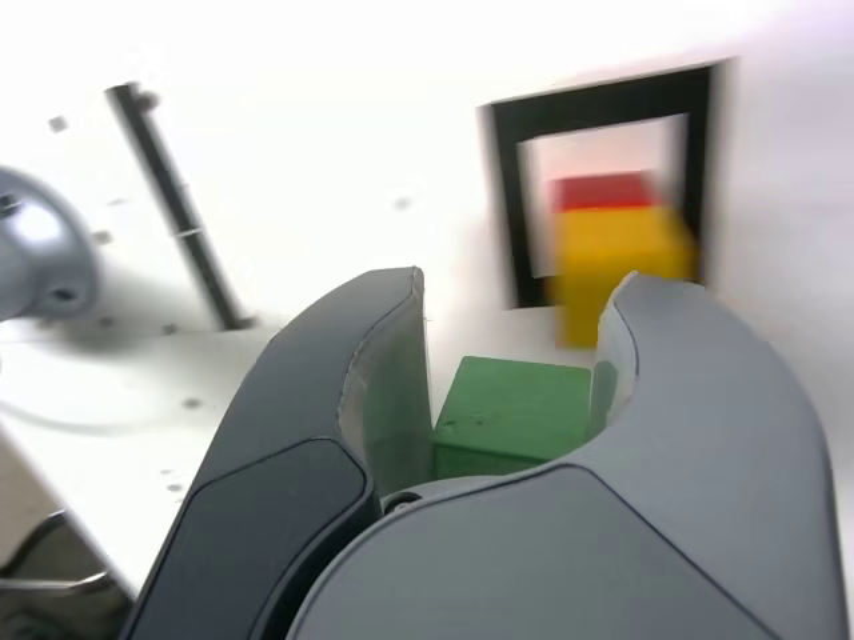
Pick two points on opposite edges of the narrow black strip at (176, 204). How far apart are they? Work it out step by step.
Actual size ≈ 14.9 cm
Endpoints: (119, 85), (235, 328)
Size in the image = √((235 − 119)² + (328 − 85)²) = 269 px
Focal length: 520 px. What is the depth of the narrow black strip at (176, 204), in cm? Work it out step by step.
Distance from the camera = focal length × actual size / size in the image = 520 × 14.9 / 269 = 28.8 cm
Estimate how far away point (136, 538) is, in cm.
51.9
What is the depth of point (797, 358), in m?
0.26
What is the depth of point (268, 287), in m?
0.31
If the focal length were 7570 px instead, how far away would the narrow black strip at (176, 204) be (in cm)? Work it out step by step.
Distance from the camera = focal length × actual size / size in the image = 7570 × 14.9 / 269 = 419.3 cm
